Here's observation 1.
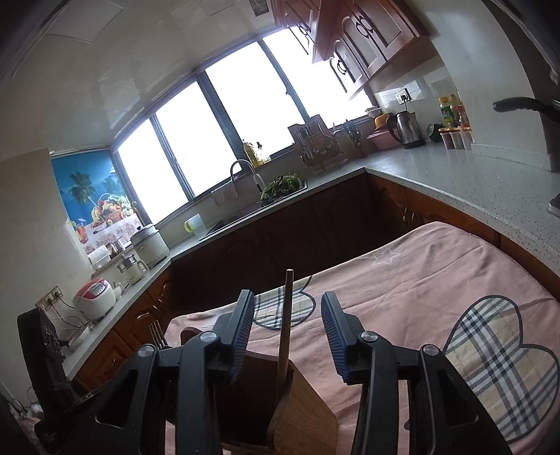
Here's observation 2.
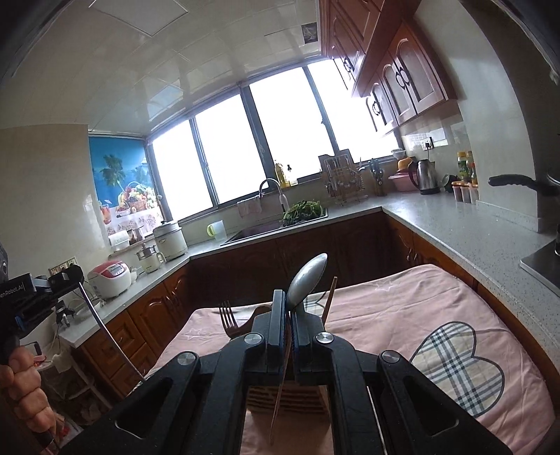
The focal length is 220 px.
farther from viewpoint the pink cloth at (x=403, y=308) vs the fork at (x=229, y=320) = pink cloth
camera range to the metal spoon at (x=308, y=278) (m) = 0.1
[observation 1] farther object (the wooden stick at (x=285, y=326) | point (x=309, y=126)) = point (x=309, y=126)
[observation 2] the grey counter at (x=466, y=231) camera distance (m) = 0.5
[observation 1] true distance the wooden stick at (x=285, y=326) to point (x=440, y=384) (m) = 0.1
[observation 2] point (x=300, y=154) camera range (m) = 1.9
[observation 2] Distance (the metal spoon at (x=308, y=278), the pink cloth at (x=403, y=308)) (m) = 0.4
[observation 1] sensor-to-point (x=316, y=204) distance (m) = 1.2
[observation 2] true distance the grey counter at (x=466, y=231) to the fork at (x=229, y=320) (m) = 0.7
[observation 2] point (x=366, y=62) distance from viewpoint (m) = 0.9
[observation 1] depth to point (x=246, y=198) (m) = 1.7
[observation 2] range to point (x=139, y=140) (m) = 1.9
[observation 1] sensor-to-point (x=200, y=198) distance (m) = 1.9
